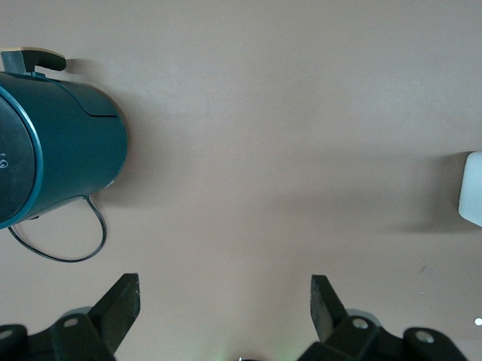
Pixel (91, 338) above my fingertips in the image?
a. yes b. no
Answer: b. no
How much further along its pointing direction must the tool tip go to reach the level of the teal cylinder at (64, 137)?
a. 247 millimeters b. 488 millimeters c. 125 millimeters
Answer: a. 247 millimeters
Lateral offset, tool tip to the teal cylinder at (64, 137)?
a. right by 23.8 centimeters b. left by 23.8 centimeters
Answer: b. left by 23.8 centimeters
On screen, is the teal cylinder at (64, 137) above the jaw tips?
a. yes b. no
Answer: a. yes
